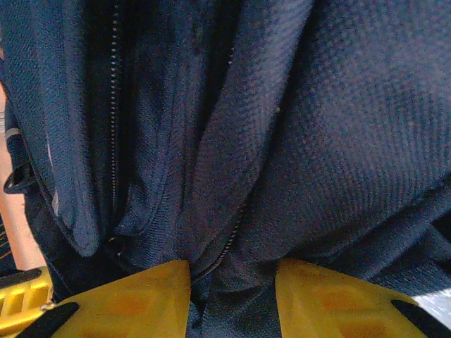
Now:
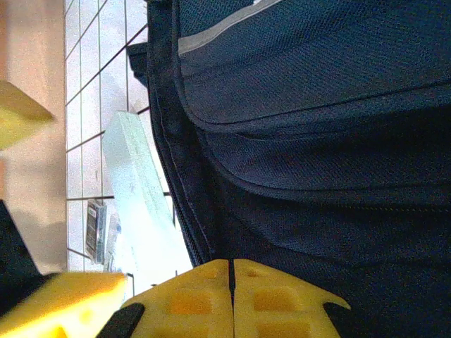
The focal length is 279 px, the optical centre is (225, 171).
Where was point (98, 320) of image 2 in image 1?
out of view
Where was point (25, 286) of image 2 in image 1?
out of view
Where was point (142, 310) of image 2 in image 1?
on the gripper
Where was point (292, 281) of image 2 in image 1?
on the gripper
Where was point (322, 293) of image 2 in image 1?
on the gripper
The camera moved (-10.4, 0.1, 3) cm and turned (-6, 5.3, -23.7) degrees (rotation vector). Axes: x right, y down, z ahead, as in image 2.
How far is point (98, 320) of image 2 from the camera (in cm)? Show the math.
Same point in image 1: out of view, so can't triangulate
Estimated depth ≈ 11.4 cm
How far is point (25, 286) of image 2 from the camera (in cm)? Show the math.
Same point in image 1: out of view, so can't triangulate
Estimated depth ≈ 15.3 cm
